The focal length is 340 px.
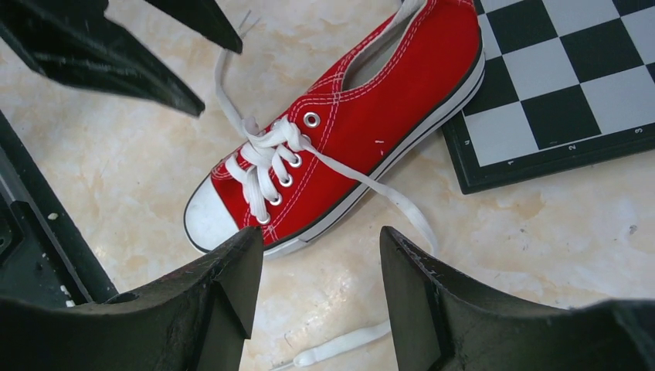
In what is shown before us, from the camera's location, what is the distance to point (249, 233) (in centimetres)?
13.2

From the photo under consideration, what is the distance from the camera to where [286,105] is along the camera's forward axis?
0.952 feet

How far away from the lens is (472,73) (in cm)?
19.9

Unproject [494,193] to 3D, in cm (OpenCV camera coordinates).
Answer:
(11.5, 0.4, 22.9)

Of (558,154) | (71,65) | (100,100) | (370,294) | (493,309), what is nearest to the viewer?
(493,309)

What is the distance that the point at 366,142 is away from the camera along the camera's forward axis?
0.202 meters

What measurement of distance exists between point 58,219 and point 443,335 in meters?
0.412

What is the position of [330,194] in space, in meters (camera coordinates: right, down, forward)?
(0.002, 0.004, 0.220)

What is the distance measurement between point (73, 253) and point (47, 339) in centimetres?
36.6

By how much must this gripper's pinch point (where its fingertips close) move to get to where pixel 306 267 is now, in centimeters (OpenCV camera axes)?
(-1.2, 4.0, 10.6)

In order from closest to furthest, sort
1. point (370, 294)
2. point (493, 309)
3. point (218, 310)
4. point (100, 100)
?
point (493, 309), point (218, 310), point (370, 294), point (100, 100)

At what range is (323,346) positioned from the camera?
238 millimetres

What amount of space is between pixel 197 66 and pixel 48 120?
19.9cm

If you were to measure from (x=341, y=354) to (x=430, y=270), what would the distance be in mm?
169

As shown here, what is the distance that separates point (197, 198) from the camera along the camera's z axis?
0.252 meters

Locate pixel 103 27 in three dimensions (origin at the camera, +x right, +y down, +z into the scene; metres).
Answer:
(-0.108, -0.077, 0.159)

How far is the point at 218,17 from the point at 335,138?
3.98 inches

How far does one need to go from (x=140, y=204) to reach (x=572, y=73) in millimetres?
359

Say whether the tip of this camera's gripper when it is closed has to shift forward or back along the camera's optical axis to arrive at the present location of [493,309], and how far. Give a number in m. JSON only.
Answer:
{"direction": "back", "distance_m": 0.085}

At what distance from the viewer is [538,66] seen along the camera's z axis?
0.218 metres

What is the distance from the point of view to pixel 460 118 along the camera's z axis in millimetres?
226

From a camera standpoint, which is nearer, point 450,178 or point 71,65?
point 71,65

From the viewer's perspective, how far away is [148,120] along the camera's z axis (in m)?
0.332

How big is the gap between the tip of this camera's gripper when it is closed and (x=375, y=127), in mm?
83

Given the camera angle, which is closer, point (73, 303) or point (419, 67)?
point (419, 67)

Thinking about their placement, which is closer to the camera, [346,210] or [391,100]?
[391,100]

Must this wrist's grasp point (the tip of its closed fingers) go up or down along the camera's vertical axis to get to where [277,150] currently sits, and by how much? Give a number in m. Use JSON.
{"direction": "up", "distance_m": 0.044}
